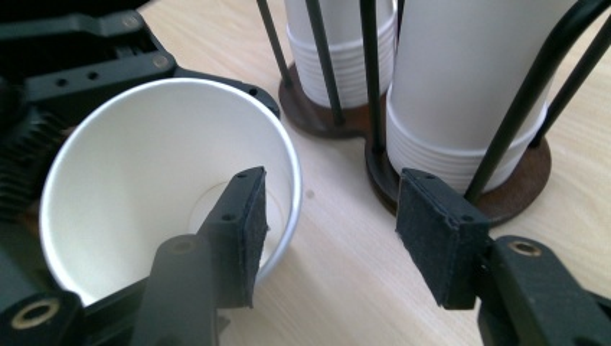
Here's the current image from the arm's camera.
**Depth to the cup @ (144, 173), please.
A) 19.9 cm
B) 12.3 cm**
B

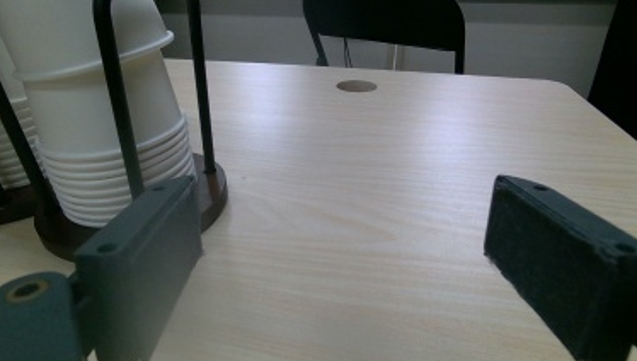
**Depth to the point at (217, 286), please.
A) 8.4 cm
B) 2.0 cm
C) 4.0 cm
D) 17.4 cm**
D

